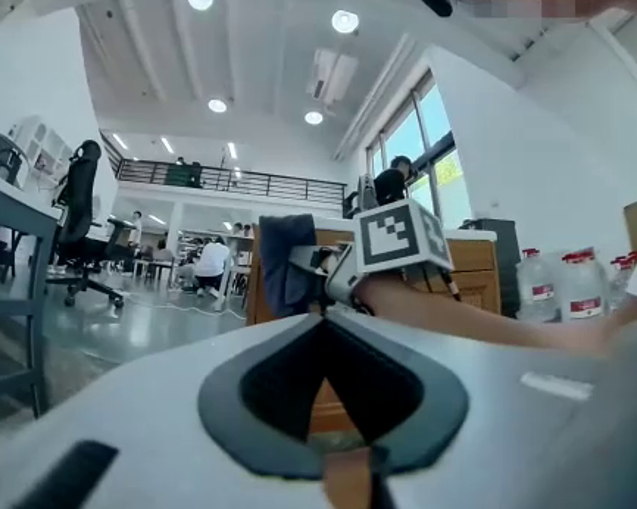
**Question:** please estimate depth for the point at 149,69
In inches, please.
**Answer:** 162.8

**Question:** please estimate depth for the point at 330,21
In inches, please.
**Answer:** 123.9

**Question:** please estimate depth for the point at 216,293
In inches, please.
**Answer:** 122.4

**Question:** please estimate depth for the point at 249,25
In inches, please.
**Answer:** 132.8

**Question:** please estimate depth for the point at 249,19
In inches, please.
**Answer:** 126.3

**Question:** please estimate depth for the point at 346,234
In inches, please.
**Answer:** 16.0

